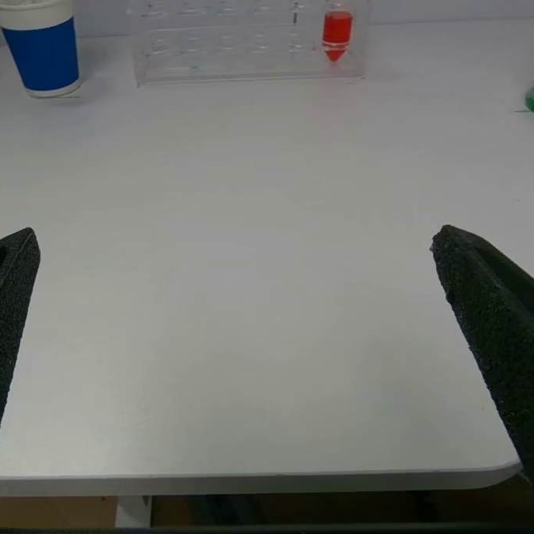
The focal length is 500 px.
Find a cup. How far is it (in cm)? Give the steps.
Pixel: (36, 20)
Opposite edges: (10, 48), (75, 34)
Size in the image = sqrt((75 - 10)^2 + (48 - 34)^2) = 66 px
True size: about 6.5 cm
Depth = focal length * true size / size in the image = 500 * 6.5 / 66 = 49.2 cm
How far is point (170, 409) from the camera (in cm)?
23.8
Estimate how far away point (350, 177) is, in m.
0.380
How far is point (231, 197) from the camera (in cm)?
36.8
